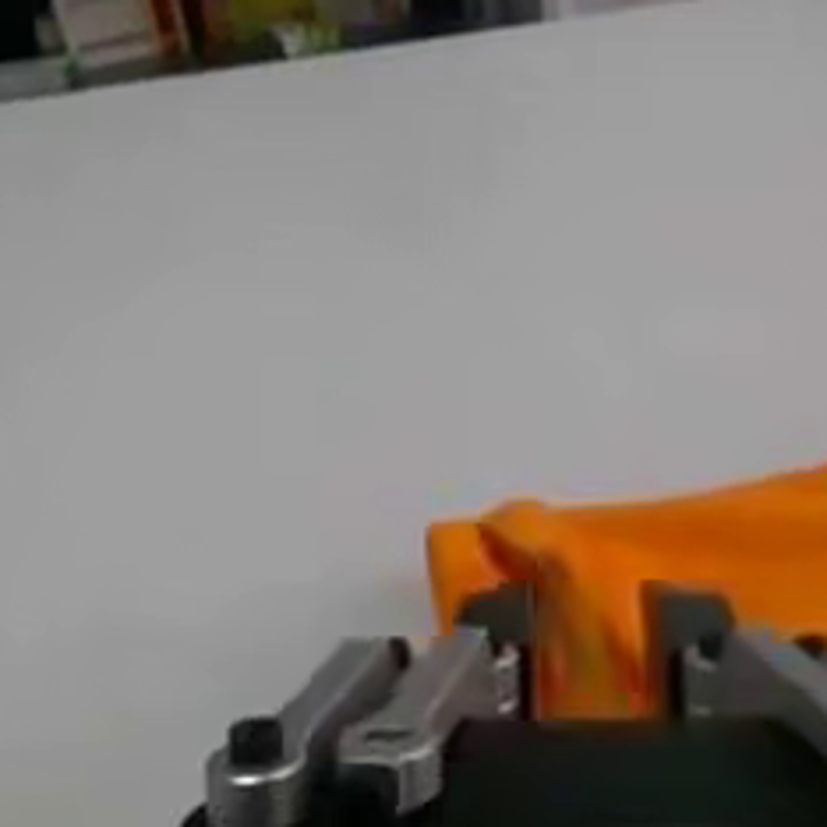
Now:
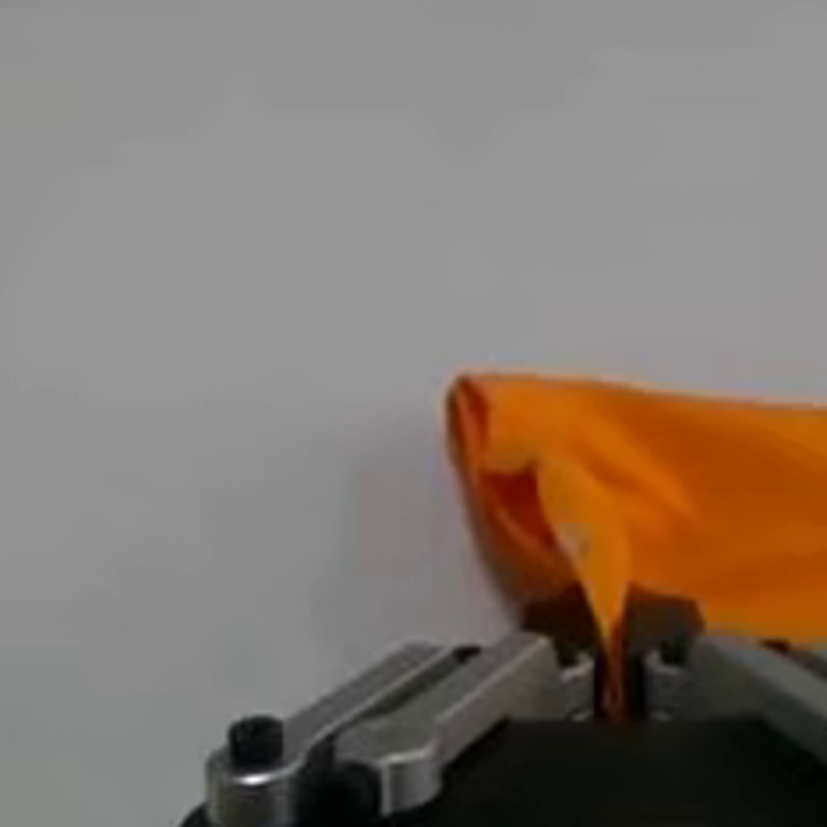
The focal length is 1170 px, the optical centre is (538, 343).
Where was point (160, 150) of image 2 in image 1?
[130, 399]
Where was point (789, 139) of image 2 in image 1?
[702, 229]
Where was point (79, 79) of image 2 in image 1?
[43, 353]
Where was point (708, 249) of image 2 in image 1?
[649, 353]
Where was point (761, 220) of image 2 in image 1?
[692, 313]
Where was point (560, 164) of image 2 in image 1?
[496, 311]
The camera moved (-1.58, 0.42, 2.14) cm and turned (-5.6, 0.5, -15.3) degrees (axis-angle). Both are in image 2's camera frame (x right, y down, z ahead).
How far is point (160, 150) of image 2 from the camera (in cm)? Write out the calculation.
In image 1: (130, 399)
Lens distortion: small
Without the rotation = (130, 399) rotated by (5.6, -0.5, 15.3) degrees = (132, 174)
Shift in x = 132 − 160 = -28 px
Pixels from centre = 132 − 538 = -406 px
Depth = (focal length × move right − pixels from centre × move ahead) / shift = (1170 × (-1.58) − (-406) × 2.14) / (-28) = (-1848.6 − (-868.84)) / (-28) = -979.76 / (-28) = 35.0 cm
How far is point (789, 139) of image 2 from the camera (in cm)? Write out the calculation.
In image 1: (702, 229)
Lens distortion: small
Without the rotation = (702, 229) rotated by (5.6, -0.5, 15.3) degrees = (734, 161)
Shift in x = 734 − 789 = -55 px
Pixels from centre = 734 − 538 = 196 px
Depth = (focal length × move right − pixels from centre × move ahead) / shift = (1170 × (-1.58) − 196 × 2.14) / (-55) = (-1848.6 − 419.44) / (-55) = -2268.04 / (-55) = 41.2 cm
